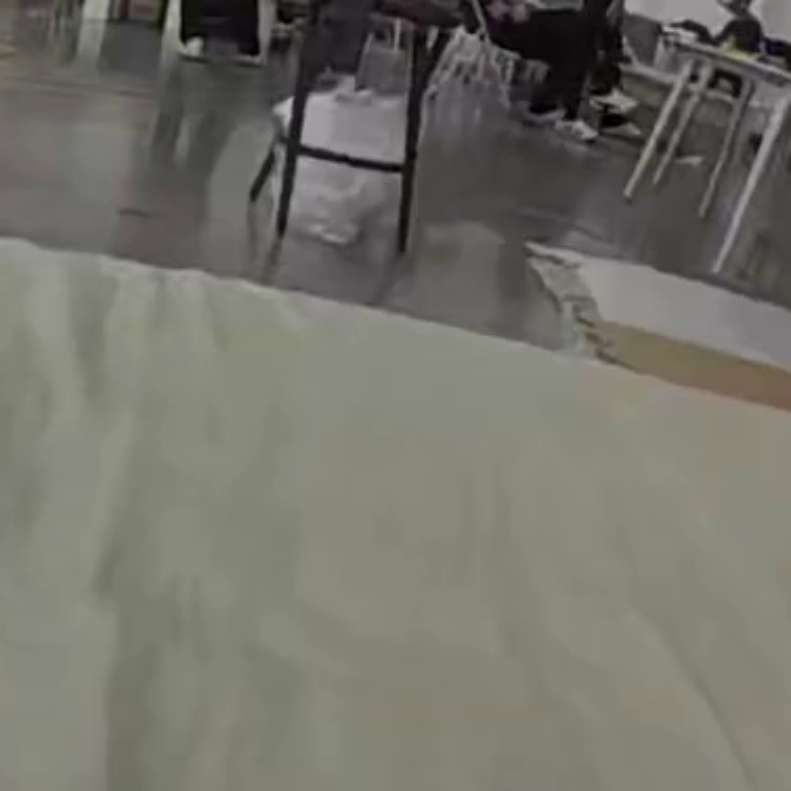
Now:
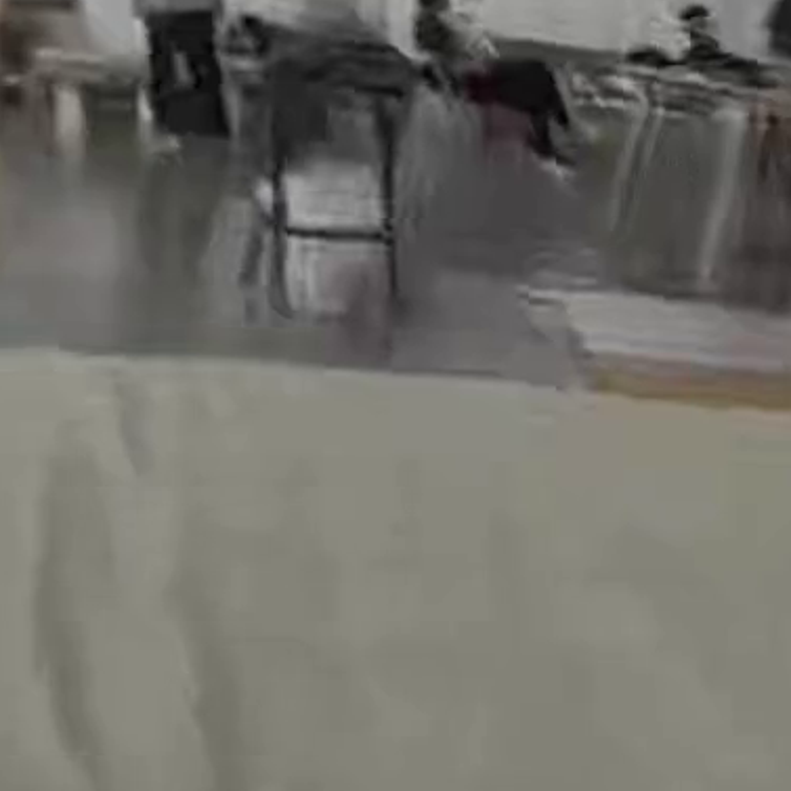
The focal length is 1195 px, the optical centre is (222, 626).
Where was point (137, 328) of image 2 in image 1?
[126, 234]
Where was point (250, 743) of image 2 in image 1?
[163, 749]
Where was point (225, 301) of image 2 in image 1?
[227, 216]
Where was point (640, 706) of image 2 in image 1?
[641, 752]
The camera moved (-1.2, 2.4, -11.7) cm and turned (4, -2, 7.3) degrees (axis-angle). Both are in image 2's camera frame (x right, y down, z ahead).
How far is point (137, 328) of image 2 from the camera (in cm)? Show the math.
Same point in image 1: (126, 234)
Lens distortion: too large to triangulate
Estimated depth ~ 300.7 cm
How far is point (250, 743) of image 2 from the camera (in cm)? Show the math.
Same point in image 1: (163, 749)
Lens distortion: small
With the camera's turn undone = (163, 749) rotated by (-4, 2, -7.3) degrees = (226, 838)
Shift in y = 838 - 743 = 95 px
Pixels from centre = 838 - 626 = 212 px
Depth = (focal length * move down - pixels from centre * move ahead) / shift = (1195 * 2.4 - 212 * (-11.7)) / 95 = (2868 - (-2480.4)) / 95 = 5348.4 / 95 = 56.3 cm
